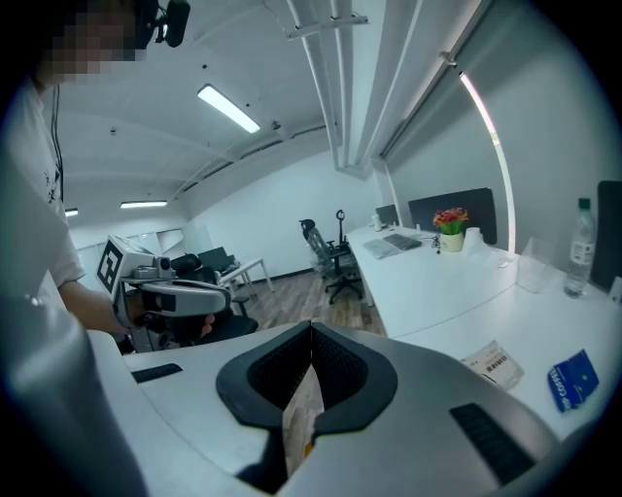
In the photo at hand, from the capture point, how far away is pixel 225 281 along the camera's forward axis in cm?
181.1

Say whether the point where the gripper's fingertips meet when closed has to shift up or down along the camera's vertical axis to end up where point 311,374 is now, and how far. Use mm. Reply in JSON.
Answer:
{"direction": "down", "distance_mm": 882}

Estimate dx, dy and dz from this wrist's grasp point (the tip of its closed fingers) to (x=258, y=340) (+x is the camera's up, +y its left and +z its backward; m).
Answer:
(0.000, 0.025, 0.028)

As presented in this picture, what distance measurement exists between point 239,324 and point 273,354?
4.347 ft

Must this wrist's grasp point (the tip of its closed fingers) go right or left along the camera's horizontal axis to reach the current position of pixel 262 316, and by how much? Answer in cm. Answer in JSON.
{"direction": "left", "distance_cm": 72.0}

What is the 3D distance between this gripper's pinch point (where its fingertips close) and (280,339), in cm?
2.6

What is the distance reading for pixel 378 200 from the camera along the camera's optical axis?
2.271m

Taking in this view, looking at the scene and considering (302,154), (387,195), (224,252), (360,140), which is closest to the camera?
(360,140)

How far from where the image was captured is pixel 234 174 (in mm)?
3242

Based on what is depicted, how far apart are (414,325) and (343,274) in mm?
1505

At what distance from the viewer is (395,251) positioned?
0.768m

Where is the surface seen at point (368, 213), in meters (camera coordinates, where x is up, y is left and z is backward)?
(0.805, -1.183, -2.878)

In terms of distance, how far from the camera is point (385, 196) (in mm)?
2061

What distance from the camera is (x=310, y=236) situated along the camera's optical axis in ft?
6.211

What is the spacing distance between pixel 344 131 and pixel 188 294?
2.100 metres

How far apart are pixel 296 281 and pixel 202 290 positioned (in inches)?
119.43

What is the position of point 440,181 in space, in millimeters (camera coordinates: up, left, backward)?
(587, -1066, -914)

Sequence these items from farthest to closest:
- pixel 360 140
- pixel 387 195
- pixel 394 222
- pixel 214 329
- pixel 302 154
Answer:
pixel 302 154, pixel 387 195, pixel 360 140, pixel 394 222, pixel 214 329

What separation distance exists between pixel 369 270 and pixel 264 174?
11.073 feet

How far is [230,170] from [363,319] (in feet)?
13.990

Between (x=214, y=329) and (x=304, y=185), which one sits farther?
(x=304, y=185)

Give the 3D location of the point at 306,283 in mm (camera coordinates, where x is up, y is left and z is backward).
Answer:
(-629, 97, -2840)

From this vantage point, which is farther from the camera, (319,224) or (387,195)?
(319,224)

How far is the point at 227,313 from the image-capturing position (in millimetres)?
1287

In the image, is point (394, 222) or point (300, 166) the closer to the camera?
point (394, 222)

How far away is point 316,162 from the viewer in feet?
9.442

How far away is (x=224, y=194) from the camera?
3384 mm
